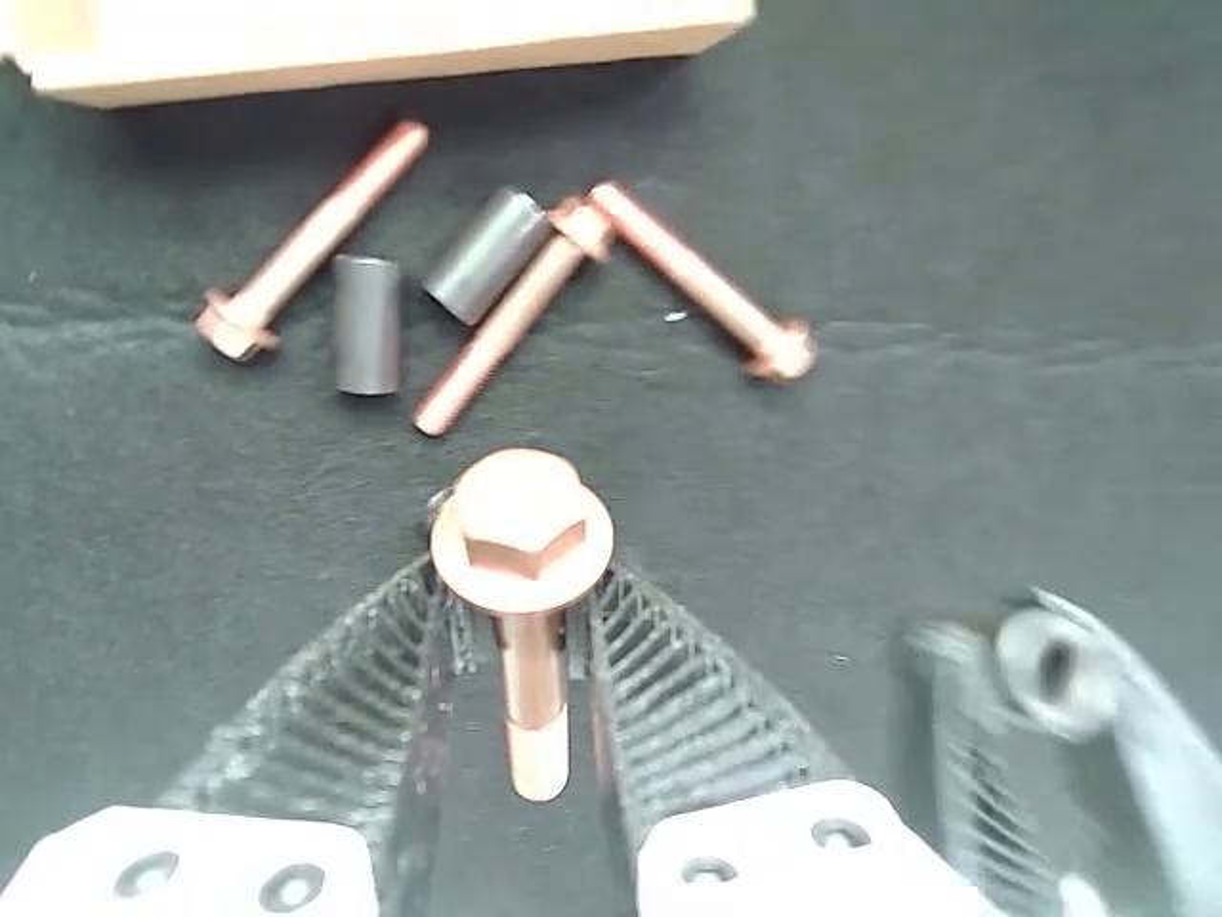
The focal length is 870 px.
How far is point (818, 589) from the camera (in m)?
0.260
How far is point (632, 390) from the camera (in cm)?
23.4
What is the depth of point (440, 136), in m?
0.209
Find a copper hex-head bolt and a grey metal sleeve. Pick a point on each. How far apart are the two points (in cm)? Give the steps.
Copper hex-head bolt: pixel (583, 230), depth: about 21.2 cm
Grey metal sleeve: pixel (367, 281), depth: about 20.9 cm
Offset in the image plane: about 5.4 cm
Depth offset = 21.2 - 20.9 = 0.3 cm
Total distance = sqrt(offset in the image plane^2 + depth offset^2) = sqrt(5.4^2 + 0.3^2) = 5.4 cm
